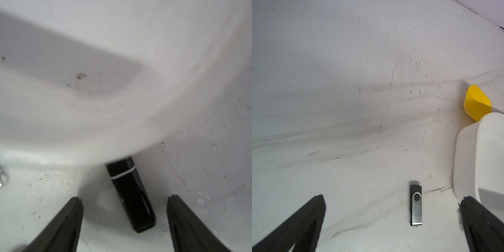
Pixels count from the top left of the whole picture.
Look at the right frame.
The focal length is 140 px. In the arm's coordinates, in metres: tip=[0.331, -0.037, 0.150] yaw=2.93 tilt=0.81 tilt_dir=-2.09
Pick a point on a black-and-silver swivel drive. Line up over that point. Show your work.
Black-and-silver swivel drive: at (416, 204)
Spot straight below the gripper: (369, 185)
Offset right in the image ≈ 0.074 m
Offset up in the image ≈ -0.028 m
Image right, in the arm's axes = (cos(yaw), sin(yaw)) = (cos(2.93), sin(2.93)) = (-0.978, 0.210)
Image up, in the arm's axes = (-sin(yaw), cos(yaw)) = (-0.210, -0.978)
Move = offset right · image right + offset up · image up = 0.074 · (-0.978, 0.210) + (-0.028) · (-0.210, -0.978) = (-0.066, 0.043) m
Goal = tip + move = (0.331, -0.037) + (-0.066, 0.043) = (0.265, 0.006) m
Length of the move = √((-0.066)² + 0.043²) = 0.079 m
Lined up before the move (within 0.02 m)? 0.079 ≥ 0.02, so no
